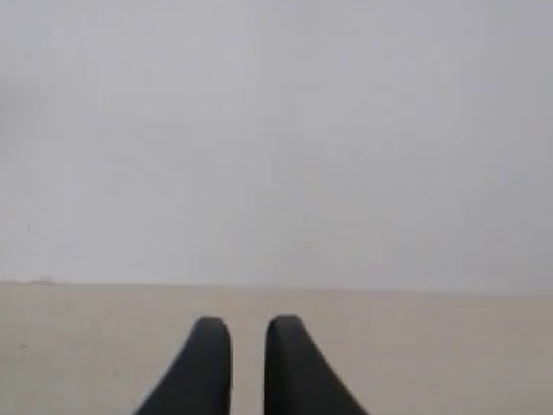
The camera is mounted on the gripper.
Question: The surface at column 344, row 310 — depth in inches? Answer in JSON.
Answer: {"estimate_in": 30}

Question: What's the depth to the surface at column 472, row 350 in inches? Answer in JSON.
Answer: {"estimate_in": 28}

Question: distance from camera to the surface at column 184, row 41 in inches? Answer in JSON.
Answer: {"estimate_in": 26}

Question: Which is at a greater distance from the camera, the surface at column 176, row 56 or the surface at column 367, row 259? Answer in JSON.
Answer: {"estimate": "surface at column 367, row 259"}

